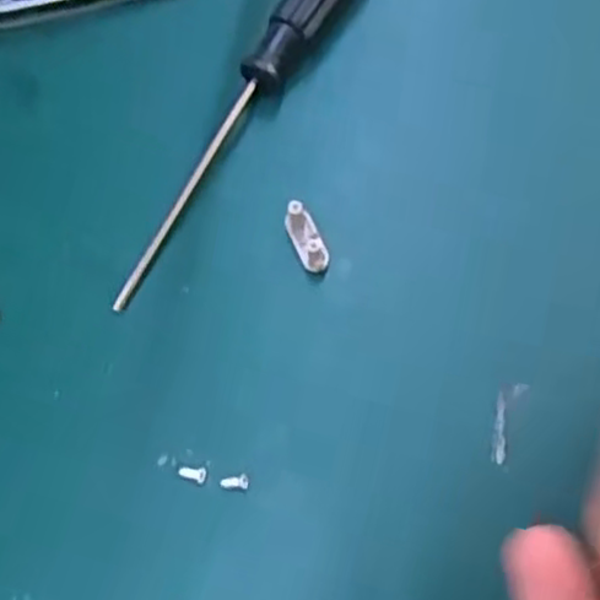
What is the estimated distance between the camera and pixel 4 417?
8.91 inches

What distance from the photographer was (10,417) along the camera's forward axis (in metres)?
0.226

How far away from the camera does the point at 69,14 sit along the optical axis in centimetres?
27.2

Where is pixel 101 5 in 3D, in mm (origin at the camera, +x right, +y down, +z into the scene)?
(-57, -84, 272)

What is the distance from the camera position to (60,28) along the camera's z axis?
0.891ft

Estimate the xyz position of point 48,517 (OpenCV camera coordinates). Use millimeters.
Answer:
(-64, 56, 220)

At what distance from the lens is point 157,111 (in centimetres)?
26.0

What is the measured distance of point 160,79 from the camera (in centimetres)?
26.5

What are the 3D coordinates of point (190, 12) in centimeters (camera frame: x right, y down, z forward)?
(-3.1, -8.3, 27.1)

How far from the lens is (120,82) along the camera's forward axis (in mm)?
264

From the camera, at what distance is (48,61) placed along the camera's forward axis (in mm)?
268

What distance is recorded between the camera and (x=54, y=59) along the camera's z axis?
0.269 metres
